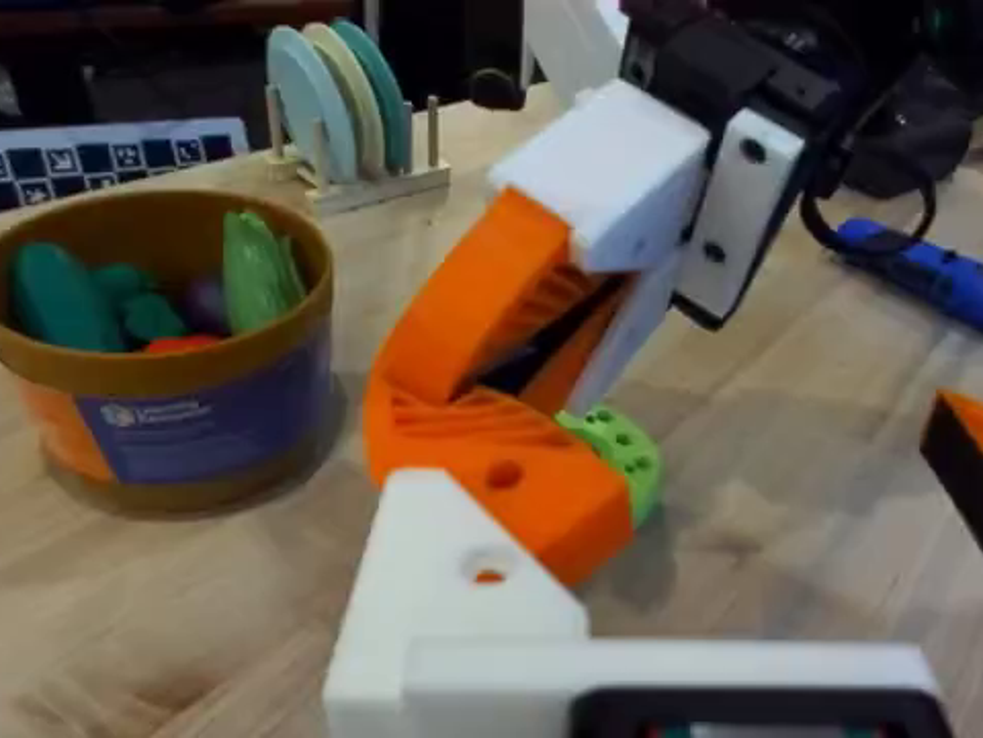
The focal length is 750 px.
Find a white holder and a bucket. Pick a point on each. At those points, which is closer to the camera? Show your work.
White holder: pixel (334, 195), depth ≈ 56.7 cm
Bucket: pixel (175, 429), depth ≈ 29.4 cm
Compare the depths: 29.4 < 56.7
Closer to the camera: bucket
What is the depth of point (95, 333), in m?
0.308
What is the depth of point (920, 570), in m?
0.374
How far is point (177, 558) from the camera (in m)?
0.317
